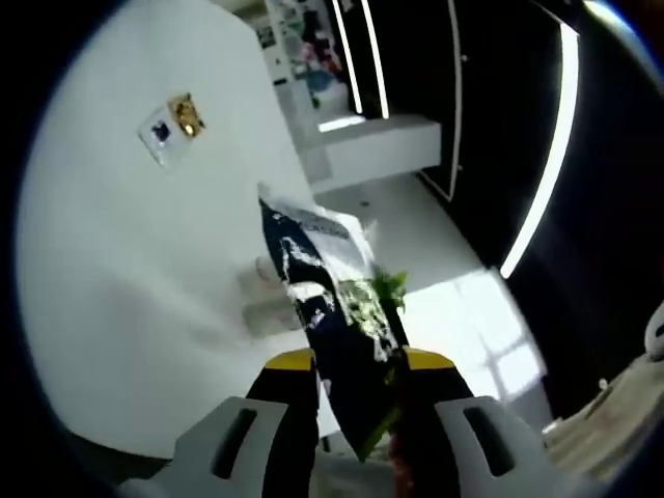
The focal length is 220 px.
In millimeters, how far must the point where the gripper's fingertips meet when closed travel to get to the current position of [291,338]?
273

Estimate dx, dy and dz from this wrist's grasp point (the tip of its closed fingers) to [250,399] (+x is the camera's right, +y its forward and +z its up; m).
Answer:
(-0.034, -0.065, -0.001)

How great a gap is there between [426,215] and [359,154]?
1.326 metres

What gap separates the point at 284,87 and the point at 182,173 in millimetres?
1060

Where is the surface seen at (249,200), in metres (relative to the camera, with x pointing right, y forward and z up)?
(-0.178, 0.340, 0.093)

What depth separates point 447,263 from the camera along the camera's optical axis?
2.611 meters

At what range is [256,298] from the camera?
0.906 ft

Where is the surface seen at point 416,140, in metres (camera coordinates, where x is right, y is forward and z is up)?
(0.836, 2.557, 1.520)

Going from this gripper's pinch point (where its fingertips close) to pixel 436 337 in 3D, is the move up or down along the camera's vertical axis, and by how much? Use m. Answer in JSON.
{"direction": "down", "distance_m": 0.826}

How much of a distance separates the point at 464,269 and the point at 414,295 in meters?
0.753

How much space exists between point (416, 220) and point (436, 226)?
30.0 centimetres

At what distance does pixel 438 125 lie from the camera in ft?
7.931

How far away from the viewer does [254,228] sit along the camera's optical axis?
34.0 centimetres

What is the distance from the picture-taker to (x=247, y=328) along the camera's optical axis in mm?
235

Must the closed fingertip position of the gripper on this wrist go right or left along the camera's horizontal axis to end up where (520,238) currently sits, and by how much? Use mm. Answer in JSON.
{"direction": "right", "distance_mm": 1694}

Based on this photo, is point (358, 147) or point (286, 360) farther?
point (358, 147)

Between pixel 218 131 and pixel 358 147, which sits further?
pixel 358 147

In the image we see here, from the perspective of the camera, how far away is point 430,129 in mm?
2452

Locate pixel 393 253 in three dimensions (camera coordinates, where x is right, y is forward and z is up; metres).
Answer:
(0.514, 2.787, 0.020)

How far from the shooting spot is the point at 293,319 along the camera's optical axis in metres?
0.242

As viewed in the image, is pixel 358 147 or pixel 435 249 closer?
pixel 358 147

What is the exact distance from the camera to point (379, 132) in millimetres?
2428

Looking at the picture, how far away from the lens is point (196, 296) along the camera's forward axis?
0.163 meters

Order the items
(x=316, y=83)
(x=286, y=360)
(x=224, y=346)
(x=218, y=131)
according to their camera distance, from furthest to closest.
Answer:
(x=316, y=83), (x=218, y=131), (x=224, y=346), (x=286, y=360)

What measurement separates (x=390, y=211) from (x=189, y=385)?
3.258 meters

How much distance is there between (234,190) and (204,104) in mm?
153

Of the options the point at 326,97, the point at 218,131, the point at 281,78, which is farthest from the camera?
the point at 326,97
